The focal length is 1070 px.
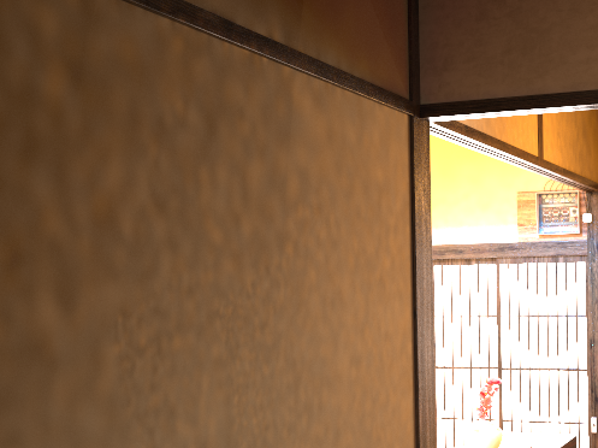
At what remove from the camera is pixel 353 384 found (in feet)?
10.7

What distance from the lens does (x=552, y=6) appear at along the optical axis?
3.69 m

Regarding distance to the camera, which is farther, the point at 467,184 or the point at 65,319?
the point at 467,184

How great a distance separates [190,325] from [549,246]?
5491mm

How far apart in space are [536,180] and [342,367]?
186 inches

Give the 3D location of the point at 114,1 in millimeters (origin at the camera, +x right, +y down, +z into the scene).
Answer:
(-372, -450, 2213)

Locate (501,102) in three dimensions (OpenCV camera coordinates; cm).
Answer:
(71, -43, 375)

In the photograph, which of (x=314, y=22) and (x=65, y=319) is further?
(x=314, y=22)

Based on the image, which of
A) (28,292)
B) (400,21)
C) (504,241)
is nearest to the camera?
(28,292)

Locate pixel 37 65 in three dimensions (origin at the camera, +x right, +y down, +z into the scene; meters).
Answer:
(-0.47, -0.29, 1.99)

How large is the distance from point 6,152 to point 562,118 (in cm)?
484

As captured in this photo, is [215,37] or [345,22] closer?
[215,37]

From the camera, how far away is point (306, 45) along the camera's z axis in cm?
304

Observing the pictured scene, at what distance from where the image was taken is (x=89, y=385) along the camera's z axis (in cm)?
208

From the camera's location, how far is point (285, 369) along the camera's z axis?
285cm

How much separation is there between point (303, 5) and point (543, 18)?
1.07 meters

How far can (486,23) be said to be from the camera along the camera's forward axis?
12.4 feet

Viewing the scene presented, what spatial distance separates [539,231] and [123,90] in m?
5.73

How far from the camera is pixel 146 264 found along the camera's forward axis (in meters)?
2.27

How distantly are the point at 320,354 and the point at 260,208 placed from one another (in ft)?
1.76

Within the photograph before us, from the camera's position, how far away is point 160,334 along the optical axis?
7.58ft

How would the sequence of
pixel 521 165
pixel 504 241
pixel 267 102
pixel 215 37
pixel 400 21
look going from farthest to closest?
pixel 504 241 → pixel 521 165 → pixel 400 21 → pixel 267 102 → pixel 215 37

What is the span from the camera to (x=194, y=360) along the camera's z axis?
95.7 inches
